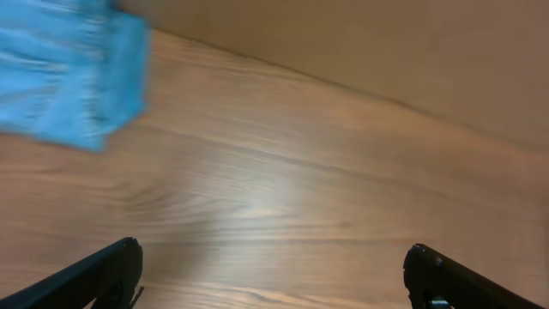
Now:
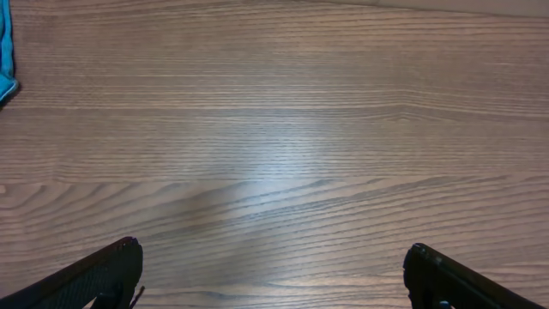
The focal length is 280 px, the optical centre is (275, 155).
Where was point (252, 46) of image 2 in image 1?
[312, 114]
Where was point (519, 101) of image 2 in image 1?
[484, 194]
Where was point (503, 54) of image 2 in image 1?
[477, 157]
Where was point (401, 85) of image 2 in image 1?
[408, 165]
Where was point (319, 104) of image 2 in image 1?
[351, 167]
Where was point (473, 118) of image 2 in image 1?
[452, 199]
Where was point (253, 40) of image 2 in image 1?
[314, 110]
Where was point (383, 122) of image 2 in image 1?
[392, 189]
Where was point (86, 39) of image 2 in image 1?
[196, 82]
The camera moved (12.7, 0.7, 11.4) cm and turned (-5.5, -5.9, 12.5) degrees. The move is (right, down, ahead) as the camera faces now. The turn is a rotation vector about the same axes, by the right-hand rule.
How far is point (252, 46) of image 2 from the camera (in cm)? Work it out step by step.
Match in image 1: (312, 114)
Lens distortion: small
Corrected for the turn = (312, 114) rotated by (5.5, 5.9, -12.5) degrees = (329, 75)
Parallax in x = 329 - 252 = 77 px
Pixels from centre = 329 - 275 = 54 px
Depth = (focal length * move right - pixels from centre * move ahead) / parallax = (280 * 12.7 - 54 * 11.4) / 77 = (3556 - 615.6) / 77 = 2940.4 / 77 = 38.2 cm
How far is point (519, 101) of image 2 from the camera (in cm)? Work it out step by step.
Match in image 1: (484, 194)
Lens distortion: small
Corrected for the turn = (484, 194) rotated by (5.5, 5.9, -12.5) degrees = (533, 116)
Parallax in y = 116 - 101 = 15 px
Pixels from centre = 116 - 155 = -39 px
Depth = (focal length * move down - pixels from centre * move ahead) / parallax = (280 * 0.7 - (-39) * 11.4) / 15 = (196 - (-444.6)) / 15 = 640.6 / 15 = 42.7 cm
